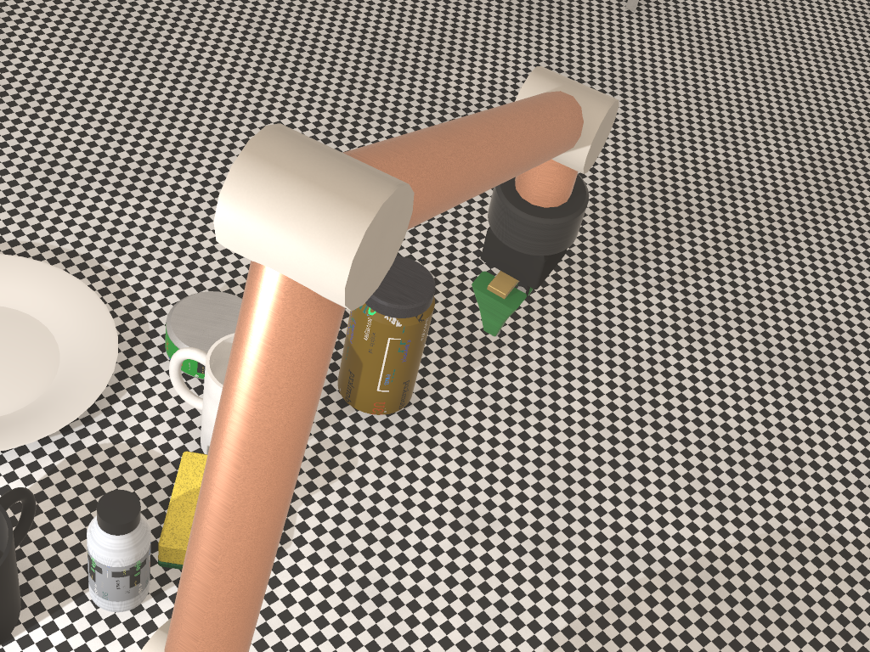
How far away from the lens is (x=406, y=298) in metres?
1.00

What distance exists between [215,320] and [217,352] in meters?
0.10

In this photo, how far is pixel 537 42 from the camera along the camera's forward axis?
1.57m

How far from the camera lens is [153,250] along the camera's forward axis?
1.18m

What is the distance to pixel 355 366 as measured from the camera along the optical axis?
1048 mm

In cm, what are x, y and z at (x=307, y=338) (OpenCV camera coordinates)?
(-5.6, 0.5, 53.2)

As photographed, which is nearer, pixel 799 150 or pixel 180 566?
pixel 180 566

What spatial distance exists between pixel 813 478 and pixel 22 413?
0.71 m

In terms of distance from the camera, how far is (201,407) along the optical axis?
1.02m

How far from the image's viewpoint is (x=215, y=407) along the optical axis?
96.9 cm

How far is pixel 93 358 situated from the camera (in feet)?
3.46

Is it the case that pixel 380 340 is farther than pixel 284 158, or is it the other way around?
pixel 380 340

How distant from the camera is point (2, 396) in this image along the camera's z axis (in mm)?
1022

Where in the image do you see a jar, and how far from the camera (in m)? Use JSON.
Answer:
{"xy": [387, 340], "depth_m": 1.012}

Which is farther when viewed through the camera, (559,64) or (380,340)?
(559,64)

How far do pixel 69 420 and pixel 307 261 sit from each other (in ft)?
1.86

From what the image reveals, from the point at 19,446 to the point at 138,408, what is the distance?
0.357 feet

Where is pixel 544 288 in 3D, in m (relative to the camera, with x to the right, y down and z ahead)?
(0.112, -0.039, 1.245)
